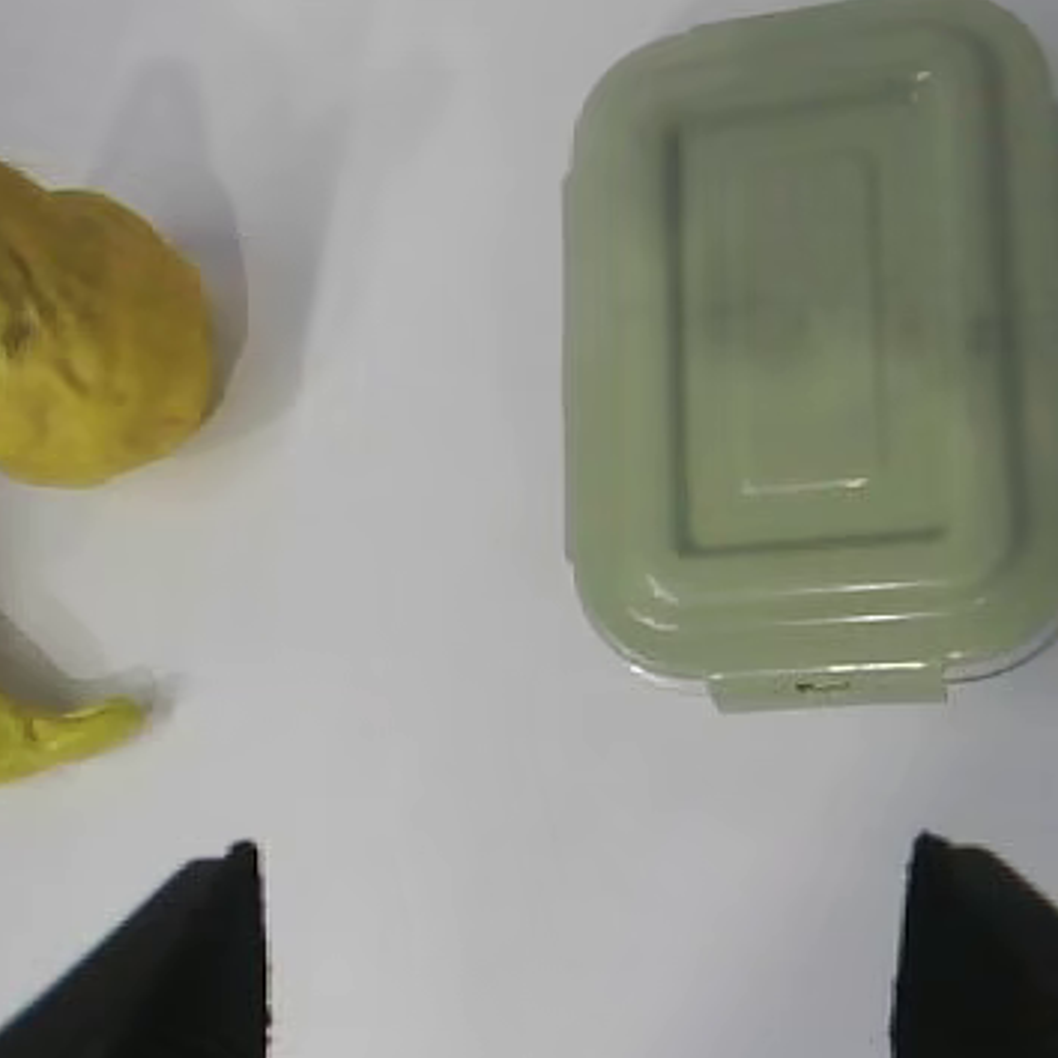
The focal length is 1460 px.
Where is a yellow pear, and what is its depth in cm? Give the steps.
Position in the image: (67, 363)
Opposite edges: (52, 192), (78, 484)
Span in pixels = √((78 − 52)² + (484 − 192)²) = 293 px
Real span ≈ 7.0 cm
Distance from the camera = focal length × real span / span in pixels = 1460 × 7.0 / 293 = 34.9 cm
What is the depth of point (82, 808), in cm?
38.7
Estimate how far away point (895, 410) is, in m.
0.289
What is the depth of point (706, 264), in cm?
30.6
